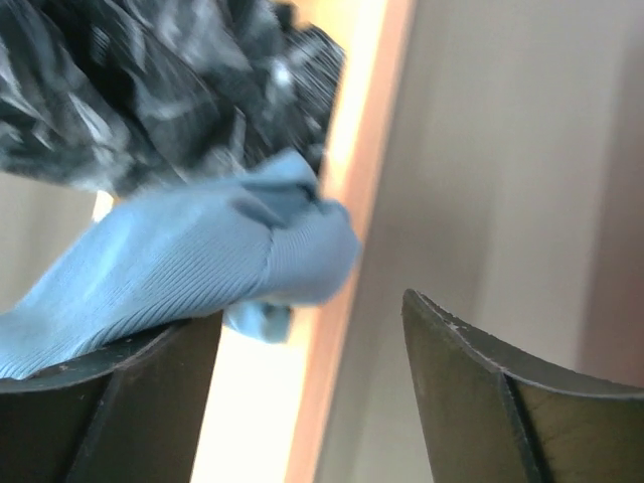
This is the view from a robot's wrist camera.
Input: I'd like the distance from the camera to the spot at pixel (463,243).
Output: 26.1 cm from the camera.
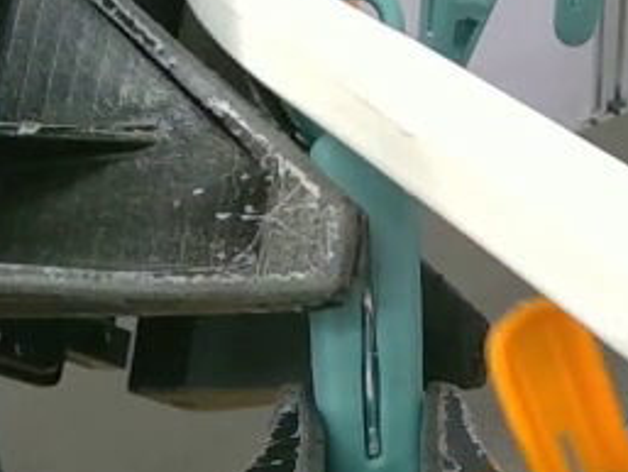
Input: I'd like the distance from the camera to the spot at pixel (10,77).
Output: 15.1 cm from the camera.
